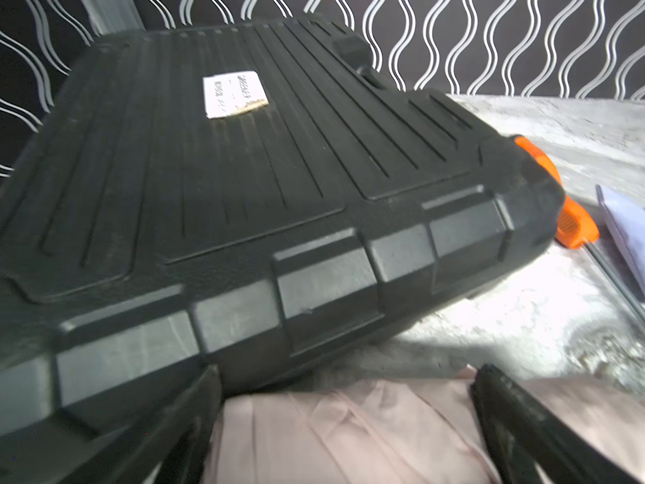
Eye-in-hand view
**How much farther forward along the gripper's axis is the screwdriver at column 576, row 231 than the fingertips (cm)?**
approximately 10.8 cm

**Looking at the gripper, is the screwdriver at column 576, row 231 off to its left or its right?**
right

